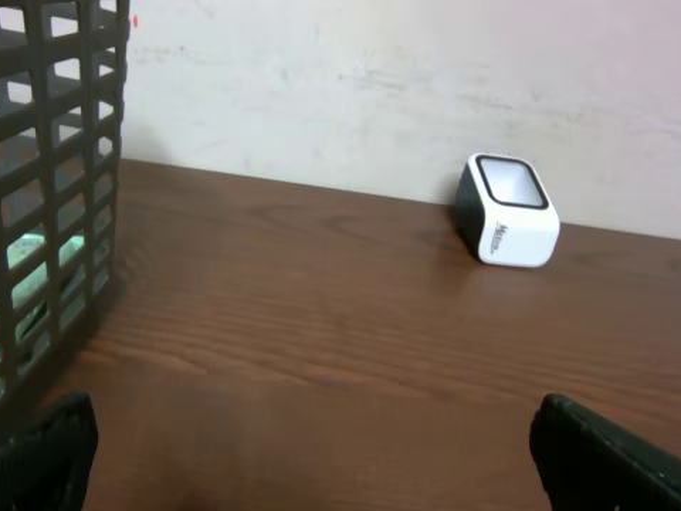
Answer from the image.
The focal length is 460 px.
Operator: checking depth order, the spot at pixel (x=413, y=459) or the spot at pixel (x=389, y=376) nearer the camera?
Robot: The nearer to the camera, of the spot at pixel (x=413, y=459) and the spot at pixel (x=389, y=376), is the spot at pixel (x=413, y=459).
Operator: depth of the spot at pixel (x=308, y=488)
A rough figure will do.
Robot: The spot at pixel (x=308, y=488) has a depth from the camera of 253 millimetres.
Operator: Please verify whether the lens is less than 2000 millimetres from the spot at pixel (x=454, y=158).
Robot: Yes.
Operator: Using depth, how far is the spot at pixel (x=600, y=43) from the spot at pixel (x=413, y=459)? A rough figure will do.
Robot: The spot at pixel (x=600, y=43) and the spot at pixel (x=413, y=459) sit about 525 millimetres from each other.
